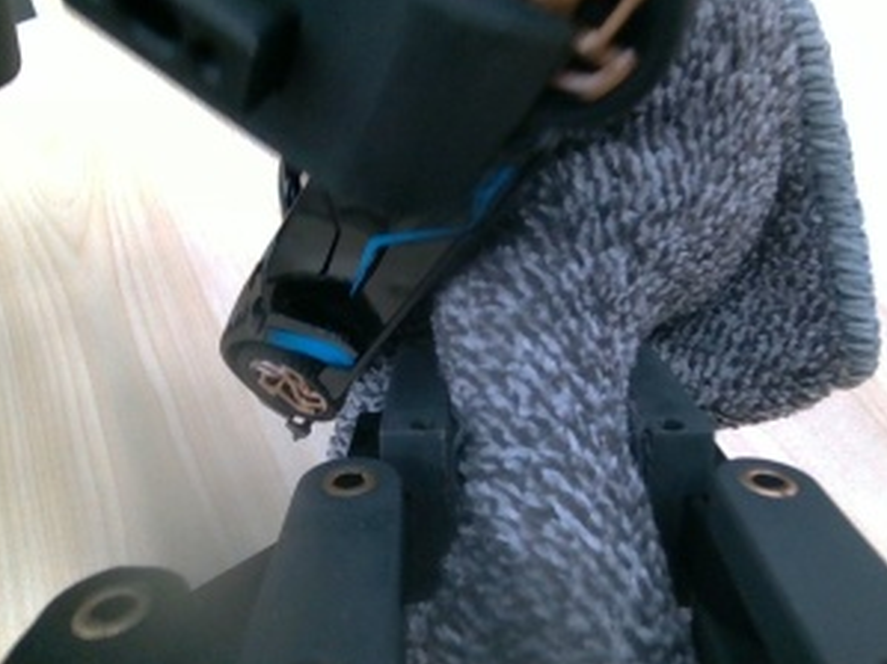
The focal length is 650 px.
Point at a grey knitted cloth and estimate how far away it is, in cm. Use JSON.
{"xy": [683, 244], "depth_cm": 8.3}
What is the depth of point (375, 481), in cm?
6.9
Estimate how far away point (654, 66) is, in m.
0.06
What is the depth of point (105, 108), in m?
0.31
